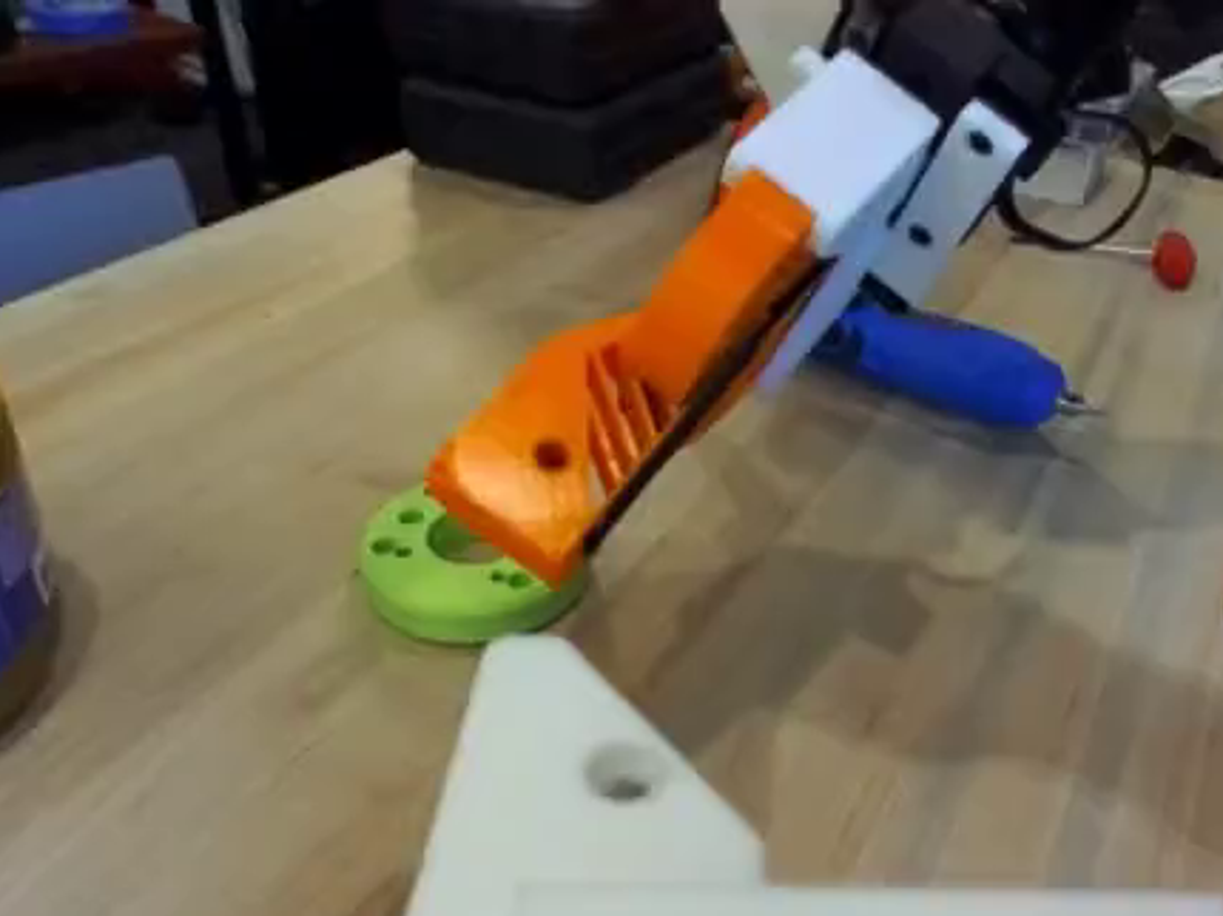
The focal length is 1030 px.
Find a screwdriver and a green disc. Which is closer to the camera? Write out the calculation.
Screwdriver: at (965, 368), depth ≈ 51.8 cm
Green disc: at (453, 593), depth ≈ 38.3 cm
Comparison: 38.3 < 51.8
Closer: green disc
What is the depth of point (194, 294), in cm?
59.3
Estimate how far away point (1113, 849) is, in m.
0.339
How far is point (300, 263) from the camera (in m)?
0.632
